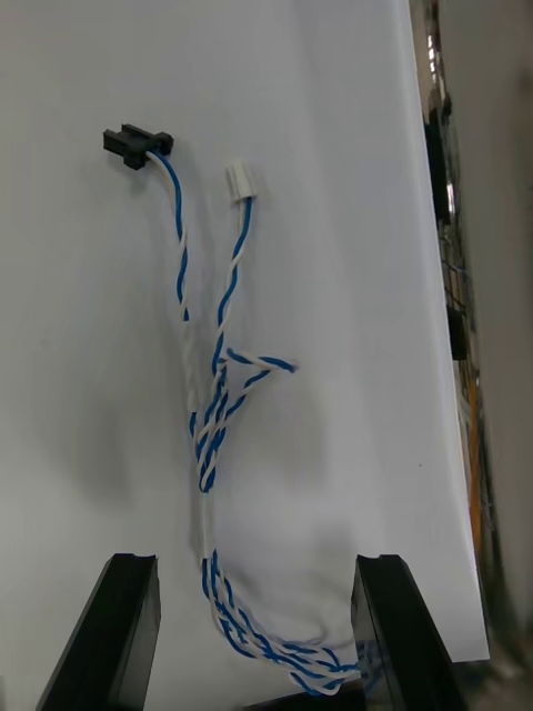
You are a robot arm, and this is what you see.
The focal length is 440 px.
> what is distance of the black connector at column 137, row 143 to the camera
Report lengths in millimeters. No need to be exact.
92 mm
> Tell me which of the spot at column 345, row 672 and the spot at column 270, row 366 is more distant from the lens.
the spot at column 345, row 672
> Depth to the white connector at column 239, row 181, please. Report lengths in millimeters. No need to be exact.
100 mm
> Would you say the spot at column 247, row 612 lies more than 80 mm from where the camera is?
yes
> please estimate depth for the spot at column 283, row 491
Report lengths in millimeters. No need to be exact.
124 mm
